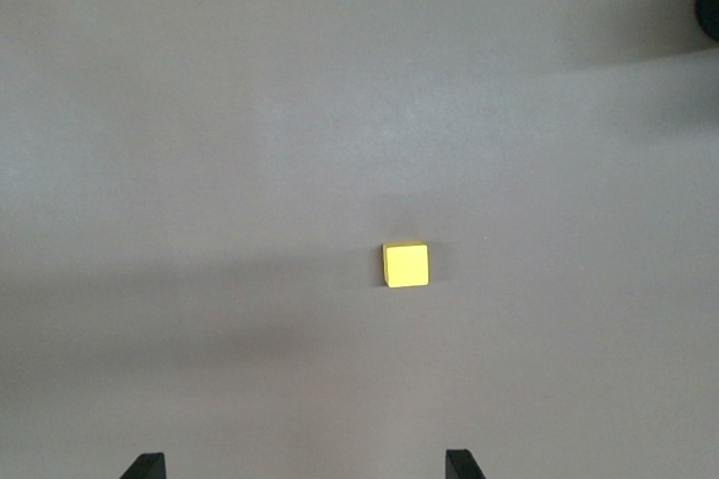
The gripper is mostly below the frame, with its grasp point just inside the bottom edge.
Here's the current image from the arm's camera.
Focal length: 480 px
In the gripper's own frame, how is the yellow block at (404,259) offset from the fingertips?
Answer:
95 millimetres right; 44 millimetres up; 423 millimetres forward.
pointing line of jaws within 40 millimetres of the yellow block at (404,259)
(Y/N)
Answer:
N.
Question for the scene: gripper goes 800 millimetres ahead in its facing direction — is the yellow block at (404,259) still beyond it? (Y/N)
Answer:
N.
